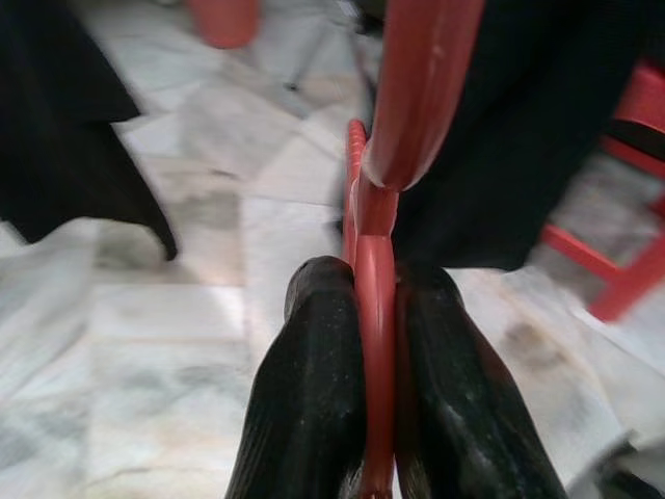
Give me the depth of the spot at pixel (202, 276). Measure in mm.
Somewhere near 877 mm.
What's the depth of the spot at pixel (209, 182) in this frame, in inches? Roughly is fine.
Approximately 39 in.
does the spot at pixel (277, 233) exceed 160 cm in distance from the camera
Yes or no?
no
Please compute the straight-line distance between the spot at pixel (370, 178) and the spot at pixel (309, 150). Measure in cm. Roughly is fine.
Roughly 102 cm.
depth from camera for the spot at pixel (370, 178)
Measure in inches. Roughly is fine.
3 in or so.
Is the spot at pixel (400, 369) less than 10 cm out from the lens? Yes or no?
yes
